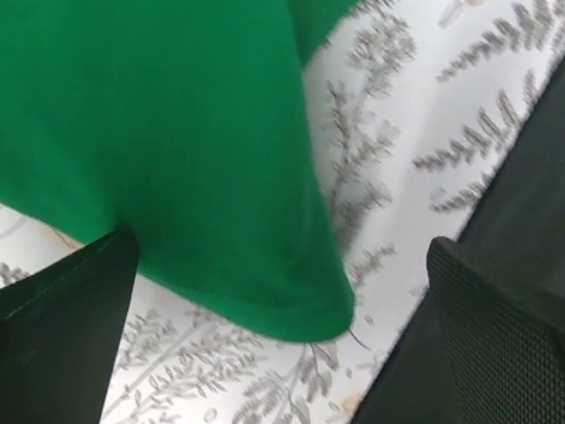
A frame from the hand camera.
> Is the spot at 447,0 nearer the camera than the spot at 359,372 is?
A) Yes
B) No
A
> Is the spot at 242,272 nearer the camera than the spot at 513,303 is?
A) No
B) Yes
A
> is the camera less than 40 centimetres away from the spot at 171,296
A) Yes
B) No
A
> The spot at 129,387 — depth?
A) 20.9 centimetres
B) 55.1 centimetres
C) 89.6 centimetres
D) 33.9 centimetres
A
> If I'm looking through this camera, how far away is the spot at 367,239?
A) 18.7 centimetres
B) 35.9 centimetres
A
